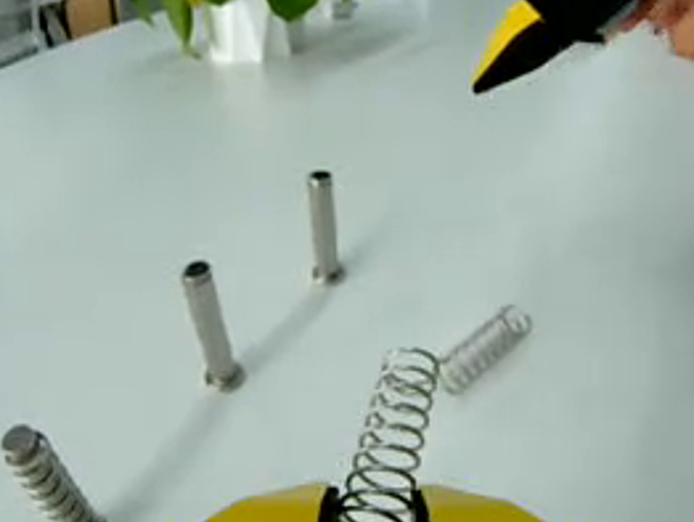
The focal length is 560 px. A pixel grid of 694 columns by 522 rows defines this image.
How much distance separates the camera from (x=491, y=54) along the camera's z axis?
23.9 cm

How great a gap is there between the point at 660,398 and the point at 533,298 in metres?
0.08

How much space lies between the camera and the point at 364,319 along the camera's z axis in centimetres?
26.2

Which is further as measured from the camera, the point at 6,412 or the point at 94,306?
the point at 94,306

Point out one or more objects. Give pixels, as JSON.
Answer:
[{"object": "spring", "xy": [388, 438]}]

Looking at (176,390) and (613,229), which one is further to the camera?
(613,229)

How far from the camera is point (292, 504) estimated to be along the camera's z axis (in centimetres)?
9.7

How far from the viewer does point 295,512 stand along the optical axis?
94 millimetres

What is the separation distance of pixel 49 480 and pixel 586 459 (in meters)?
0.18

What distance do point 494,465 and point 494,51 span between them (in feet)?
0.58

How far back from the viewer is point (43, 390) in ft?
0.75

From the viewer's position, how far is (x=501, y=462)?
0.621 feet

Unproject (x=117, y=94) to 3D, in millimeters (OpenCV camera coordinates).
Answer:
(-284, -205, 632)

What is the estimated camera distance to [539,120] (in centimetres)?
46.5

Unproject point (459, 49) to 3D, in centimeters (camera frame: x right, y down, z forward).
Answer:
(14.9, -28.2, 69.9)

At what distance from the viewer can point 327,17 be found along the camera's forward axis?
0.94 m

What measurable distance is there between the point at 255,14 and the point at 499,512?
2.168ft

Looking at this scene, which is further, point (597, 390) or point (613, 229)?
point (613, 229)
